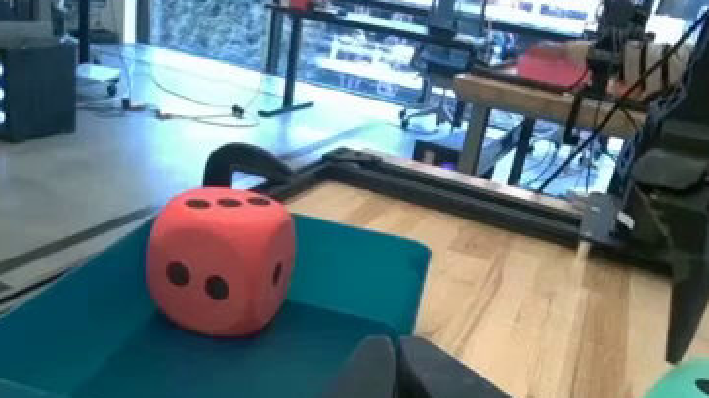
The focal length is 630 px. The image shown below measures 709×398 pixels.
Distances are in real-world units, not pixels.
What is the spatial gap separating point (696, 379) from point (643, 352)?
198 millimetres

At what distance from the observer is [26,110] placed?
3362 mm

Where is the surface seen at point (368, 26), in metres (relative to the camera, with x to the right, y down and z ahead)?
(0.087, -1.131, 4.279)

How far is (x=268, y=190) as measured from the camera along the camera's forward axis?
2.207ft

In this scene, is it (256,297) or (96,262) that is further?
(256,297)

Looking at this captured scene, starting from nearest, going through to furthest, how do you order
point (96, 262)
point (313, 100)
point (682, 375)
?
point (682, 375), point (96, 262), point (313, 100)

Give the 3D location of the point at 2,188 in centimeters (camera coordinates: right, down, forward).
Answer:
(-154.7, -4.6, 275.0)

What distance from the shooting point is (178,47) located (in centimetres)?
515.2

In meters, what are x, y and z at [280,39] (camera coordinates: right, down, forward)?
(-0.562, -1.189, 4.862)

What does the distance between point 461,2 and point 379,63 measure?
0.75 m

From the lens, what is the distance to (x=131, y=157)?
11.175ft

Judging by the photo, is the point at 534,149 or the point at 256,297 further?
the point at 534,149

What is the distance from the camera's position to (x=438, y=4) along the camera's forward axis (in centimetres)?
416.1

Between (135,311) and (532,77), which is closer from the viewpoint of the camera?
(135,311)

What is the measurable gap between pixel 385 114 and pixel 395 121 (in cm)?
17.3

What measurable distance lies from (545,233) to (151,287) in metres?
0.46

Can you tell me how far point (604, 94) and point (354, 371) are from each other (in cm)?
194.8

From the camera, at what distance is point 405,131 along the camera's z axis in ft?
12.39

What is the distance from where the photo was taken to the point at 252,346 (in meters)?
0.41

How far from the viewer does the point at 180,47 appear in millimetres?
5144

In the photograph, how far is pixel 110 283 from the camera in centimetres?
37.1

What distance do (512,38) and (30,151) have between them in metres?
3.01

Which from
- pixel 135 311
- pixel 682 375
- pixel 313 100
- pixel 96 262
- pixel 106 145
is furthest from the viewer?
pixel 313 100
